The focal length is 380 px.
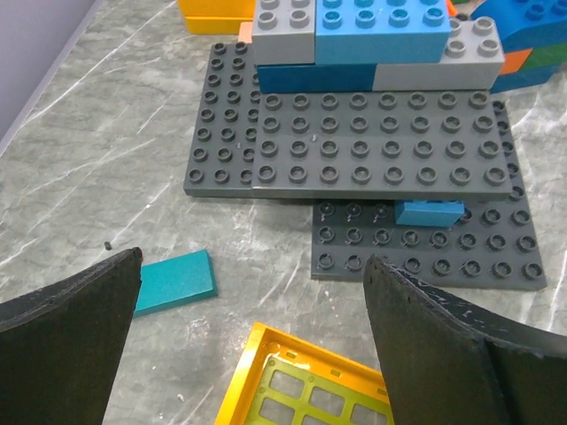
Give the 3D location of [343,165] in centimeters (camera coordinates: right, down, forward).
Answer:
(3.1, -2.5, 20.2)

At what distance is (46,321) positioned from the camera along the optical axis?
83 mm

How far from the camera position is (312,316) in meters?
0.215

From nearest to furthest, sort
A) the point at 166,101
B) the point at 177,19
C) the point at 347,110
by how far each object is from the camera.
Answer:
the point at 347,110 → the point at 166,101 → the point at 177,19

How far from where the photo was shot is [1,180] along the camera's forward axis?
0.262 m

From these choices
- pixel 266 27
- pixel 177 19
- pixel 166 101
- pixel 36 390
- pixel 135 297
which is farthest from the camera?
pixel 177 19

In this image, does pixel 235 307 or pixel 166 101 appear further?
pixel 166 101

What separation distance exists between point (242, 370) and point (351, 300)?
0.253 ft

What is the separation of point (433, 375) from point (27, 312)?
9.3cm

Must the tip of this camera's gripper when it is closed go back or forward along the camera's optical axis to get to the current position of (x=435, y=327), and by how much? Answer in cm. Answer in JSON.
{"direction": "back", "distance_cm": 6.2}

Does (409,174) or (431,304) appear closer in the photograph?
(431,304)

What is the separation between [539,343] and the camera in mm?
67

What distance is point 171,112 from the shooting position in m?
0.282

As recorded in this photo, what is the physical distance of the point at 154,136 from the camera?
0.273 meters

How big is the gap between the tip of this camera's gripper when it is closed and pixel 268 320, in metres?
0.078

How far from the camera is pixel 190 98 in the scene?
0.287 metres

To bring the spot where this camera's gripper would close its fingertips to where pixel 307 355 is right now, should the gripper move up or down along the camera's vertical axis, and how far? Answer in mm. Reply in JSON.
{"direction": "down", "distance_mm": 56}

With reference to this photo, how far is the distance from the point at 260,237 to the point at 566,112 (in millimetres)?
231

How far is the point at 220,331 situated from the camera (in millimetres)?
213

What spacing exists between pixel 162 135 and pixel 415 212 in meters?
0.180

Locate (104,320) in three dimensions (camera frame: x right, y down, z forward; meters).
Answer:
(-0.055, 0.033, 0.113)

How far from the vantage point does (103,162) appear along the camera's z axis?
10.43 inches

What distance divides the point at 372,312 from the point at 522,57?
0.216 m

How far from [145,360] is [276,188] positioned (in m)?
0.120

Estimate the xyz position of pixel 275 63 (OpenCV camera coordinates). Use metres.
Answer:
(-0.005, -0.080, 0.206)

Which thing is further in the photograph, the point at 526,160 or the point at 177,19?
the point at 177,19

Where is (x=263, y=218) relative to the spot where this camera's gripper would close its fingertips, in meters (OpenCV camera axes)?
(0.000, -0.015, 0.094)
